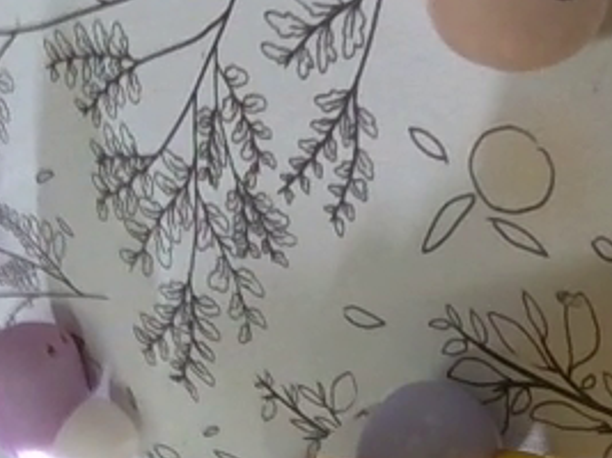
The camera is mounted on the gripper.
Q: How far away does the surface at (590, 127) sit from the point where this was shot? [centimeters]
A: 7.8 centimeters
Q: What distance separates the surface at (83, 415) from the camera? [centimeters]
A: 13.9 centimeters
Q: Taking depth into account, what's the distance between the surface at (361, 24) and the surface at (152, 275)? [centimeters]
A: 5.3 centimeters
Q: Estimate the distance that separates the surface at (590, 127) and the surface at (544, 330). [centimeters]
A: 2.2 centimeters
